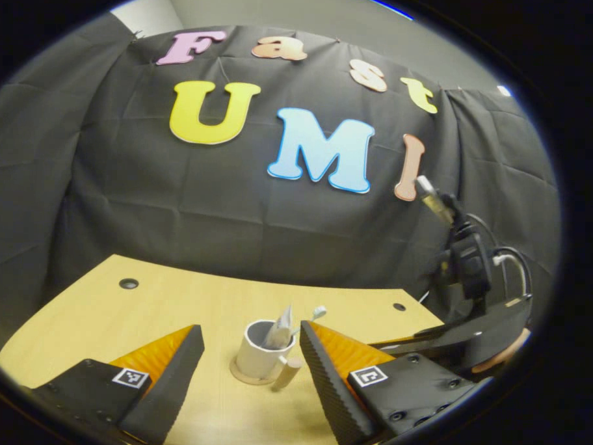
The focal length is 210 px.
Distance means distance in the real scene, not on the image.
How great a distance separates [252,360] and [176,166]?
2.505 feet

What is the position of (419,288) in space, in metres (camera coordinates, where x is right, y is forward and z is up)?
(0.776, 1.050, -0.424)

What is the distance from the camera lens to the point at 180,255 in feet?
2.435

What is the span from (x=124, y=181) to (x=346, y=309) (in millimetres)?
1043

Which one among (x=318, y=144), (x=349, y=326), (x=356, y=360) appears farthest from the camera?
(x=318, y=144)

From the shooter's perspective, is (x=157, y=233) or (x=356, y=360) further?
(x=157, y=233)

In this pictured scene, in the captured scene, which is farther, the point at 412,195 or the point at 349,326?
the point at 412,195

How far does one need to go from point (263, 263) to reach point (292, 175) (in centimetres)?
41.4

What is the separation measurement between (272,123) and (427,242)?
3.324 ft

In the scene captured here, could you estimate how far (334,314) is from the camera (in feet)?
2.030

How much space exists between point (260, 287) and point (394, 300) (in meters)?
0.610

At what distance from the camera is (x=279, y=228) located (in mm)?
809

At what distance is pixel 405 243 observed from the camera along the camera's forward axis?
947 mm

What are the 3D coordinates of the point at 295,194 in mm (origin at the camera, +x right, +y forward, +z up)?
(-2, 796, 124)

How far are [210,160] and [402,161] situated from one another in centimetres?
84.9

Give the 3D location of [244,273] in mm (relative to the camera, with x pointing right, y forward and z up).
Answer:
(-209, 815, -240)

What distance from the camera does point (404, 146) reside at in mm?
855

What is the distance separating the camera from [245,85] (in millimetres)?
667

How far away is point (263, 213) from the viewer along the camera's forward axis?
0.785 m

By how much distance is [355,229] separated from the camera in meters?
0.877

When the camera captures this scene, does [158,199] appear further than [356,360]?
Yes

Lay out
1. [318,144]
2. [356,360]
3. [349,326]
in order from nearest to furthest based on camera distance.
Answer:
1. [356,360]
2. [349,326]
3. [318,144]

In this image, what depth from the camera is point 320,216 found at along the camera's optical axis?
83.4 cm
